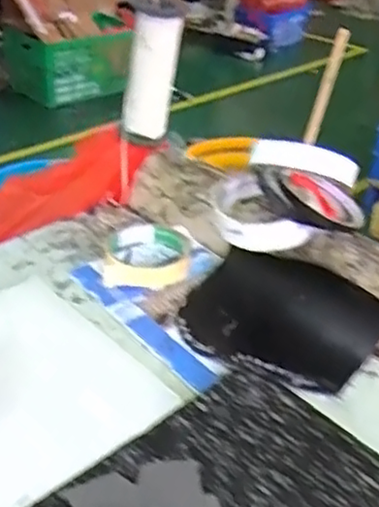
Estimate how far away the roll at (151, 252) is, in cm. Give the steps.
Edges: (103, 257), (190, 256)
Physical size ≈ 8.9 cm
Size in pixels = √((190 - 103)² + (257 - 256)²) = 87 px
Focal length ≈ 670 px
Depth = focal length × physical size / size in pixels = 670 × 8.9 / 87 = 68.5 cm
